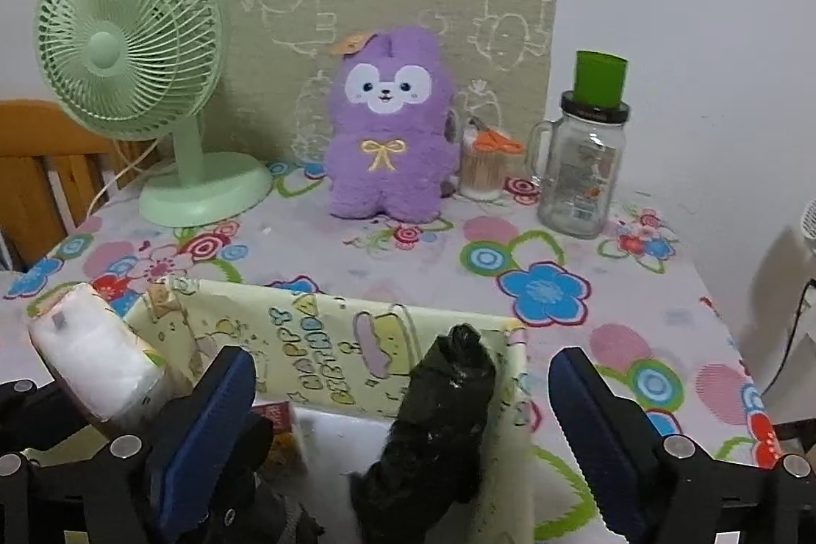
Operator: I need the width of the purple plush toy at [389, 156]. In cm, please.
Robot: 11.9 cm.
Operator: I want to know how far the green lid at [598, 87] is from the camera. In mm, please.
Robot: 380 mm.
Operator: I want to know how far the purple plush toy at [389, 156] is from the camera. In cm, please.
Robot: 44.6 cm.
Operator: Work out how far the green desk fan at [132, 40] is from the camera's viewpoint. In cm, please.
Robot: 31.8 cm.
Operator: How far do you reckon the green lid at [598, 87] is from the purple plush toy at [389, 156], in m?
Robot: 0.215 m.
